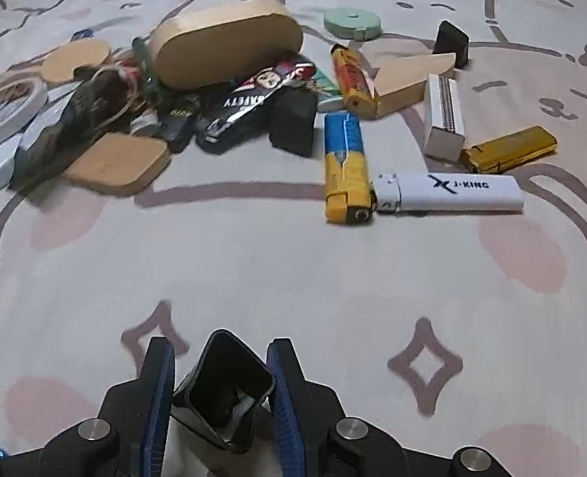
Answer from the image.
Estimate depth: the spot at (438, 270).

6.5 inches.

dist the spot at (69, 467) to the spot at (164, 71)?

8.6 inches.

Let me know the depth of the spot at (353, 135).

8.4 inches.

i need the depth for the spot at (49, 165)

8.5 inches.

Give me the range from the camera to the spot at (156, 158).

8.2 inches.

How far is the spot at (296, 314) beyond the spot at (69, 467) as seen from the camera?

3.8 inches.

